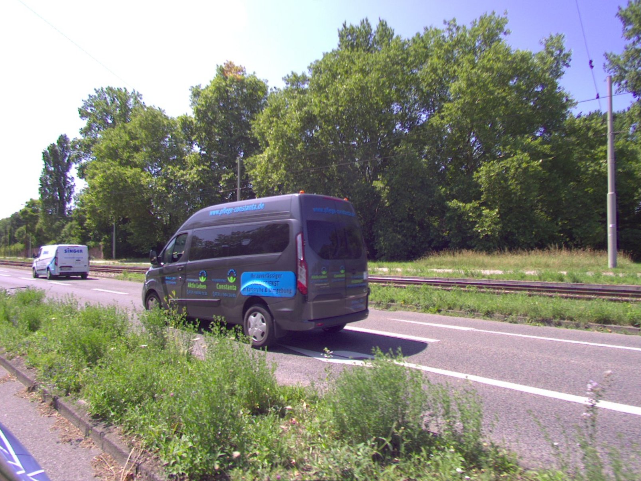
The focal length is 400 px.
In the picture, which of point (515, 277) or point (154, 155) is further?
point (154, 155)

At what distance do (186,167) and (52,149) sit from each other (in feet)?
149

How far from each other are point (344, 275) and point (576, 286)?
13143 mm

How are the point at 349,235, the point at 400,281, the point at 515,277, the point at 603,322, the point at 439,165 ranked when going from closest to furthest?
the point at 349,235 < the point at 400,281 < the point at 603,322 < the point at 515,277 < the point at 439,165

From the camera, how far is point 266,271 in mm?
5950

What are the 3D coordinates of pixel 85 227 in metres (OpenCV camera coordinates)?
(-34.37, -1.80, 58.42)

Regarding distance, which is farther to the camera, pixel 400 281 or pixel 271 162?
pixel 271 162

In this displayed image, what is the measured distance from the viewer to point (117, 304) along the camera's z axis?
11896 mm

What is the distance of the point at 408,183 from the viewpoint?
33.8 m

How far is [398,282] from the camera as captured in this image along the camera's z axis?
17.7 ft

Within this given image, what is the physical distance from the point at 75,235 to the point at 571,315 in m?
69.1

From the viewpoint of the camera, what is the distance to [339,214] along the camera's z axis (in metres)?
5.30

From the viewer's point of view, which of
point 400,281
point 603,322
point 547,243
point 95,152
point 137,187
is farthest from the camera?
point 95,152

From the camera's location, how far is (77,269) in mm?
21599

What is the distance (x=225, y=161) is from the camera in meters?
50.6

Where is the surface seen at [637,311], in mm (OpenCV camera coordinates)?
(6133, 1332, 7727)

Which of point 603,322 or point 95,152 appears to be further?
point 95,152

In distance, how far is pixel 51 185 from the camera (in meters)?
74.9

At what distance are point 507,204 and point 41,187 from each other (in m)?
81.1

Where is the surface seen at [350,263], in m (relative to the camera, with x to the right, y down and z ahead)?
(0.38, 0.28, 5.06)

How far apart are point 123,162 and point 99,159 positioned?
116 inches

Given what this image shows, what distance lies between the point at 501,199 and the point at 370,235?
99.5ft

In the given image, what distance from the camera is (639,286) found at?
14.1 meters
